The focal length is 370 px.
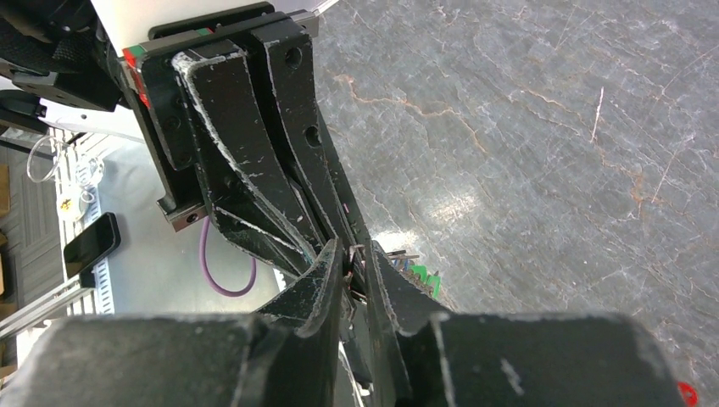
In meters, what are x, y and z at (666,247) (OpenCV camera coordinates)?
(0.319, 0.044, 0.374)

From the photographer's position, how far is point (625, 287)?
15.00 inches

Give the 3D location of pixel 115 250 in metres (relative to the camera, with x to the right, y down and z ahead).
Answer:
(-0.453, 0.087, 0.677)

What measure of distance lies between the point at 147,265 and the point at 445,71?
23.04 inches

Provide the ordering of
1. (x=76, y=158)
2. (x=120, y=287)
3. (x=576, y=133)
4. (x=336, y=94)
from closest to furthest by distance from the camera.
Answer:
1. (x=576, y=133)
2. (x=336, y=94)
3. (x=120, y=287)
4. (x=76, y=158)

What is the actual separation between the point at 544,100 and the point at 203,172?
1.419ft

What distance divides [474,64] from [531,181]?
0.177m

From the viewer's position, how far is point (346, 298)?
0.156 meters

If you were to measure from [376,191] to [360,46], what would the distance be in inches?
9.24

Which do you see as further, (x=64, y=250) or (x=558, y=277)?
(x=64, y=250)

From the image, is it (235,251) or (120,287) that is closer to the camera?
(235,251)

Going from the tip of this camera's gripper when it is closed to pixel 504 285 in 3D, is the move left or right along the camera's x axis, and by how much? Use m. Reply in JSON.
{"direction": "right", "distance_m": 0.172}

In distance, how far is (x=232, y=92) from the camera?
0.404 ft

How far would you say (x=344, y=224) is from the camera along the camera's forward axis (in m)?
0.164

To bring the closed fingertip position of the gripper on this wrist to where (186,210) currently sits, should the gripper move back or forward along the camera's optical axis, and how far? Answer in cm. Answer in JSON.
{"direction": "forward", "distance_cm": 2.5}

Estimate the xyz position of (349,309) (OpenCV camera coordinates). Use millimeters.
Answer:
(-4, 46, 159)

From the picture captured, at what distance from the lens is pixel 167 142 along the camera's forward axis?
5.29 inches

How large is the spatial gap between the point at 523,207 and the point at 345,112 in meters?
0.284

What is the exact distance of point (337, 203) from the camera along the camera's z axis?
0.164 metres

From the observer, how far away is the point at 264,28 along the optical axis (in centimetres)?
13.2

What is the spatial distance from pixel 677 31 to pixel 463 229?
1.063 ft

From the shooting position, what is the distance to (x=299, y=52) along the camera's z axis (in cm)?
13.6

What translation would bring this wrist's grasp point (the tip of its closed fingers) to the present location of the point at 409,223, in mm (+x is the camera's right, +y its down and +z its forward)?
(69, 8, 332)

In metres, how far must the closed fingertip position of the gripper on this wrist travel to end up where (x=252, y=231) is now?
0.061

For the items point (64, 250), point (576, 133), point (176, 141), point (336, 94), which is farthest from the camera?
point (64, 250)

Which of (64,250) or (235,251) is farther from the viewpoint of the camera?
(64,250)

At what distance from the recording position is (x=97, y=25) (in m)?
0.168
